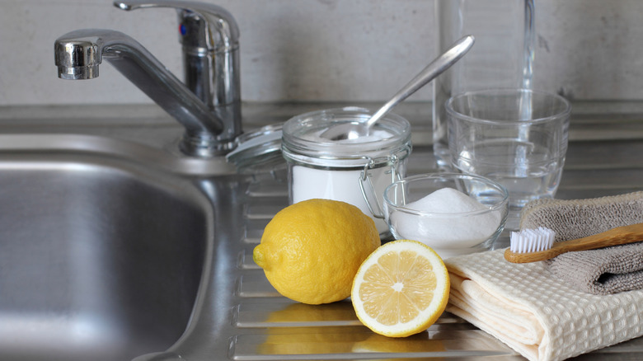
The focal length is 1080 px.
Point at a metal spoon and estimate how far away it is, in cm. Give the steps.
Position in the image: (402, 93)
Endpoints: (331, 139), (473, 40)
Size in the image = sqrt((473 - 331)**2 + (139 - 40)**2) = 173 px
Physical size ~ 12.5 cm
Distance from the camera = focal length * physical size / size in the image = 1080 * 12.5 / 173 = 78.0 cm
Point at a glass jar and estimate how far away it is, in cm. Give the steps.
Position in the image: (346, 160)
Endpoints: (282, 152), (405, 165)
Size in the image = sqrt((405 - 282)**2 + (165 - 152)**2) = 124 px
Physical size ~ 8.8 cm
Distance from the camera = focal length * physical size / size in the image = 1080 * 8.8 / 124 = 76.6 cm
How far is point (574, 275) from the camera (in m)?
0.651
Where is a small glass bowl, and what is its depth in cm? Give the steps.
Position in the image: (448, 211)
Endpoints: (385, 206), (505, 216)
Size in the image = sqrt((505 - 385)**2 + (216 - 206)**2) = 120 px
Physical size ~ 8.0 cm
Distance from the camera = focal length * physical size / size in the image = 1080 * 8.0 / 120 = 72.0 cm
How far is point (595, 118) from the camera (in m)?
1.006
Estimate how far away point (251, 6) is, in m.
1.011
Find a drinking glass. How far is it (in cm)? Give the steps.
Position in the image: (511, 140)
Endpoints: (452, 97), (559, 176)
Size in the image = sqrt((559 - 452)**2 + (176 - 97)**2) = 133 px
Physical size ~ 10.1 cm
Distance from the camera = focal length * physical size / size in the image = 1080 * 10.1 / 133 = 82.0 cm
